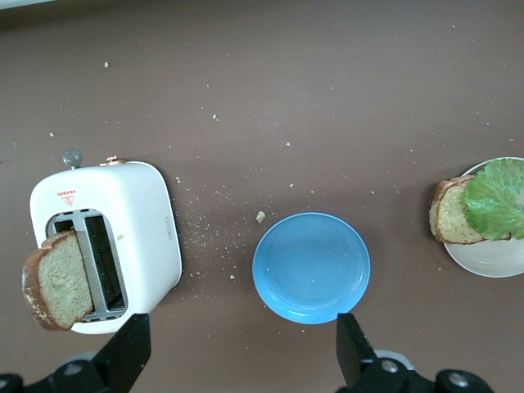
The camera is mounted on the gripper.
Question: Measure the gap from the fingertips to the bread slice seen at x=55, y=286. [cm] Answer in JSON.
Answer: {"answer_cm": 30.4}

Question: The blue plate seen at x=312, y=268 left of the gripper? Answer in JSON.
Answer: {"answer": false}

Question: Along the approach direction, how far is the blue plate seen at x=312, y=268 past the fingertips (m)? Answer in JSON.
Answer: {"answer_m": 0.382}

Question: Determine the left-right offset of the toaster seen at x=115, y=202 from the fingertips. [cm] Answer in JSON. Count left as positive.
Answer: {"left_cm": 17.5}

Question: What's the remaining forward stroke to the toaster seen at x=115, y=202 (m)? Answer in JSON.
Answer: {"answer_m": 0.233}

